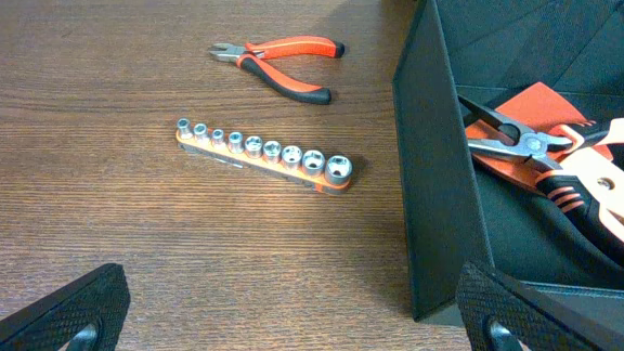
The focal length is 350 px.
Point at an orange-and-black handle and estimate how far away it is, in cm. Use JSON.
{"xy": [601, 228], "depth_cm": 19.7}
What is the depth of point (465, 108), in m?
0.262
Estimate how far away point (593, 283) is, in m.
0.198
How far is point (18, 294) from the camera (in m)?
0.194
